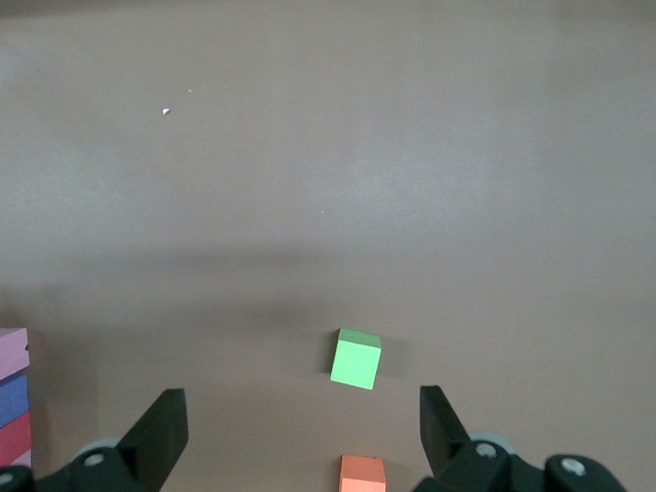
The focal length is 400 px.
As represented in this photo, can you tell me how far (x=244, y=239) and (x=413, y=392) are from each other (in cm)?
34.5

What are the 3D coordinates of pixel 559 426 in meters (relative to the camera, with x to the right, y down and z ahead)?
(0.352, 0.276, 0.605)

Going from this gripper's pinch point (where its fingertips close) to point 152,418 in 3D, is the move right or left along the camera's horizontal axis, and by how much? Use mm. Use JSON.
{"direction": "left", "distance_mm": 46}

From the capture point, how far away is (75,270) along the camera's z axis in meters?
0.595

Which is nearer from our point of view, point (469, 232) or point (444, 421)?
point (444, 421)

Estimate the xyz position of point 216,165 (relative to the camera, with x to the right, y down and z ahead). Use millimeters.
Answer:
(-166, -120, 579)

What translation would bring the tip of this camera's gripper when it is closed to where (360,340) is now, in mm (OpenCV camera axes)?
(53, 71, 394)

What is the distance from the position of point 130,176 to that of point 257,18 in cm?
29.3

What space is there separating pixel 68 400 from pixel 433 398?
67.9cm

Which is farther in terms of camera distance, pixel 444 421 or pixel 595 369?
pixel 595 369

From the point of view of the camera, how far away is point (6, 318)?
603 millimetres

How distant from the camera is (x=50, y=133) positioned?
0.579m

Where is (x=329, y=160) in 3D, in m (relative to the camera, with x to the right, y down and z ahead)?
(-0.001, -0.126, 0.576)

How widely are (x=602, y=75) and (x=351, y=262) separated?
446 millimetres

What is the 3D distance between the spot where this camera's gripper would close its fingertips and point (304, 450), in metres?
0.519

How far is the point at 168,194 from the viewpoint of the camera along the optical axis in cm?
58.3

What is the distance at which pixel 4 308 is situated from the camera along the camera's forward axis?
0.602 m

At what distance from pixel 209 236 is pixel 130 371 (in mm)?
246

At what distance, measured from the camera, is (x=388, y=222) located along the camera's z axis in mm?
583

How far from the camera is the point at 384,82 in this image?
565mm

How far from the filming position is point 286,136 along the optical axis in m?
0.574

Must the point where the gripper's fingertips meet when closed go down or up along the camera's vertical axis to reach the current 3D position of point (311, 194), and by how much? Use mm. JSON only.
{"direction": "up", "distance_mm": 138}

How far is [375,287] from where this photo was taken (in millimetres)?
591

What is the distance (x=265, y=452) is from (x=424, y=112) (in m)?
0.568

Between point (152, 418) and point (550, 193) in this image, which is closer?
point (152, 418)
